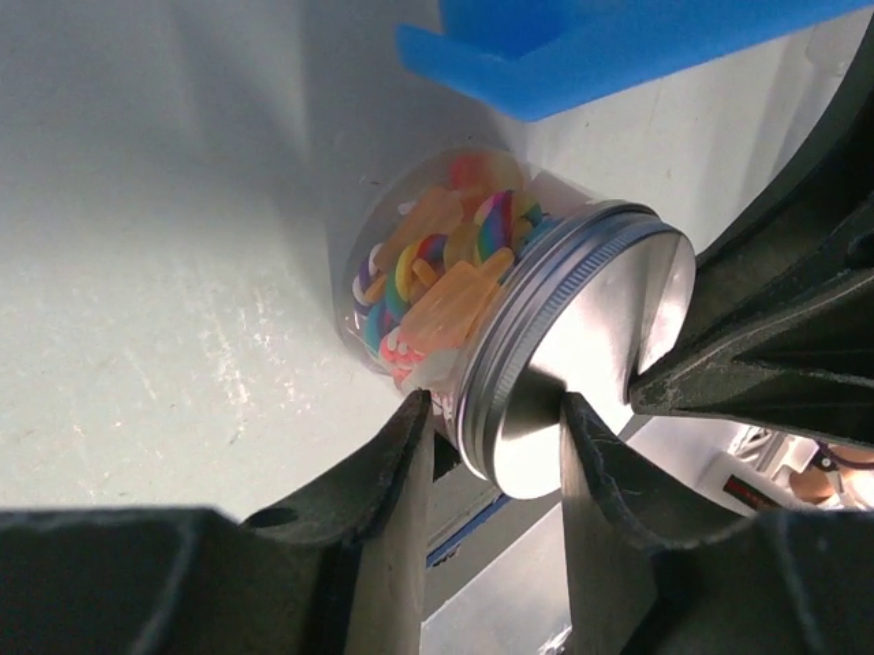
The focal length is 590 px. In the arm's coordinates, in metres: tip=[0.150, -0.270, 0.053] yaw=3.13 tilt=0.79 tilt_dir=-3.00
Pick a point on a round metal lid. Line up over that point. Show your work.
Round metal lid: pixel (583, 326)
Going straight down, the gripper lands at: (381, 304)
Offset right in the image: about 0.014 m
Offset up in the image: about 0.024 m (measured in the arm's xy plane; from this camera angle, the point appears below the landing spot)
Image right, in the arm's axes = (cos(yaw), sin(yaw)) = (cos(3.13), sin(3.13)) = (-1.000, 0.012)
Image up, in the arm's axes = (-sin(yaw), cos(yaw)) = (-0.012, -1.000)
Move = offset right * image right + offset up * image up = 0.014 * (-1.000, 0.012) + 0.024 * (-0.012, -1.000) = (-0.014, -0.024) m
Target = tip + move = (0.150, -0.270) + (-0.014, -0.024) = (0.136, -0.294) m
Length of the move = sqrt((-0.014)^2 + (-0.024)^2) = 0.028 m
Lined up already (within 0.02 m)? 0.028 >= 0.02, so no
